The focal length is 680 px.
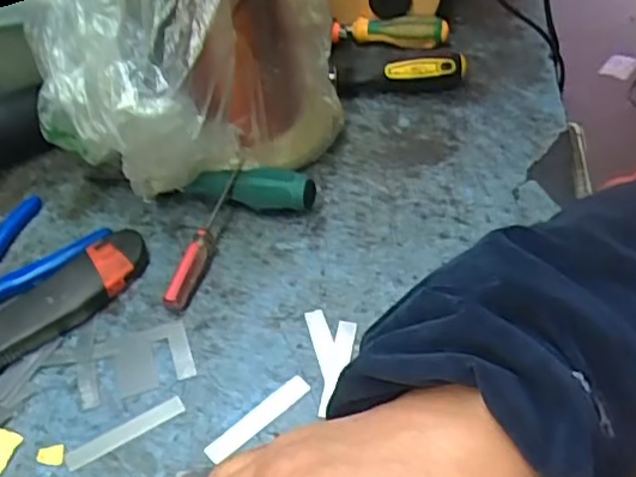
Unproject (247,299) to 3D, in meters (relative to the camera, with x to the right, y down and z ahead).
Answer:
(-0.045, 0.038, 0.430)

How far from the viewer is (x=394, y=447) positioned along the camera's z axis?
0.814 feet

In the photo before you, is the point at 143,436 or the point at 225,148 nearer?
the point at 143,436

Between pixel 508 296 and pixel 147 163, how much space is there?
0.813 feet

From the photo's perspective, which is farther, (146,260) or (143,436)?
(146,260)

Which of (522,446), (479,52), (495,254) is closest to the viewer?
(522,446)

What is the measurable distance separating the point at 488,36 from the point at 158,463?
547mm

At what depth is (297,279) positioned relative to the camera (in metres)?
0.440

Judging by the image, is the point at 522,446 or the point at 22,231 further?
the point at 22,231

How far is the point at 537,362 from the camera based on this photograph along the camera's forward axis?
0.256 meters

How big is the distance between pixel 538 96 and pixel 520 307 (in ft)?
1.178

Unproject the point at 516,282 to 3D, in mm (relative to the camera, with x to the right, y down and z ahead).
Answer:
(83, 18, 287)

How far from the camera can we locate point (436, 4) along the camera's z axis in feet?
2.292

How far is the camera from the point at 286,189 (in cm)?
46.3

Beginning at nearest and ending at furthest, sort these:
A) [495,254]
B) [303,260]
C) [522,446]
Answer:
[522,446]
[495,254]
[303,260]

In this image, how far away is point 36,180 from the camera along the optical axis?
536 millimetres

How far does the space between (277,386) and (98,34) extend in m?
0.223

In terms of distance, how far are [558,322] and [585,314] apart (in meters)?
0.015

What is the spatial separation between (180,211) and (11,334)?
146 millimetres

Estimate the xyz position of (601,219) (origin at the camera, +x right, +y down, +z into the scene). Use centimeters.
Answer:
(14.5, -1.0, 35.4)

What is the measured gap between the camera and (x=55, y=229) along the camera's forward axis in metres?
0.490

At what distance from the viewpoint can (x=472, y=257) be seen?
0.316 metres

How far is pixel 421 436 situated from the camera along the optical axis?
25.2 cm
